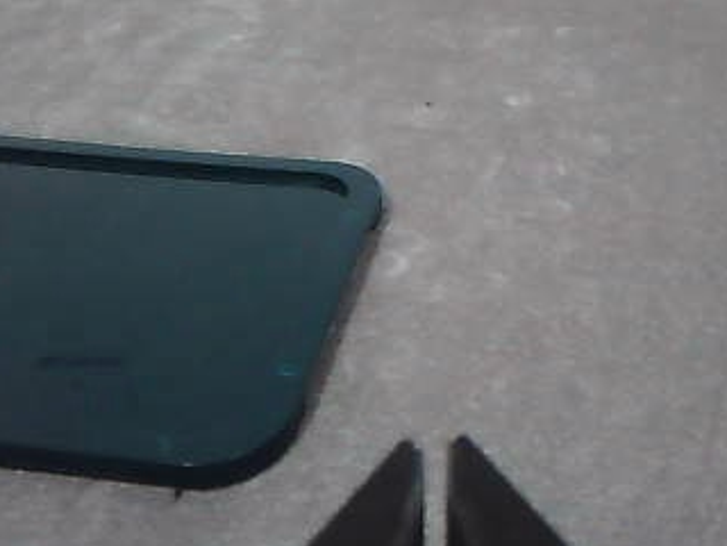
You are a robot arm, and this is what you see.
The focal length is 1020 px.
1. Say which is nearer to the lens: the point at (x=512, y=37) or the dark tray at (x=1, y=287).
dark tray at (x=1, y=287)
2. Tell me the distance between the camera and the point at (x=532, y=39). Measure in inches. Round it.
20
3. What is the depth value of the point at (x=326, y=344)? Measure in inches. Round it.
13
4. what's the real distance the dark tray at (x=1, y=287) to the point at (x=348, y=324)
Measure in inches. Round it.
5
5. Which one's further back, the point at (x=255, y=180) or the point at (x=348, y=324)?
point at (x=255, y=180)
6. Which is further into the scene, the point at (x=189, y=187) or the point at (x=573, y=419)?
point at (x=189, y=187)
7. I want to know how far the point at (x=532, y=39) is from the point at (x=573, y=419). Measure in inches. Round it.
11
